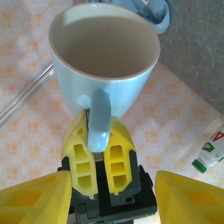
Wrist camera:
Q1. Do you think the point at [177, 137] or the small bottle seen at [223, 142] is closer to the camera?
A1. the small bottle seen at [223, 142]

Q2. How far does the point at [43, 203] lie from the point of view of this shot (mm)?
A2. about 61 millimeters

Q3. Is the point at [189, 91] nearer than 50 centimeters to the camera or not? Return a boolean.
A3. false

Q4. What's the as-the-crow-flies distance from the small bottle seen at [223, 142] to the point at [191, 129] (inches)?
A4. about 7.0 inches

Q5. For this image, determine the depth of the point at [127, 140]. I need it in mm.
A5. about 142 millimeters

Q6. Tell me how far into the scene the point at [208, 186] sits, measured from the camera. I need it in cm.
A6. about 7.2 centimeters

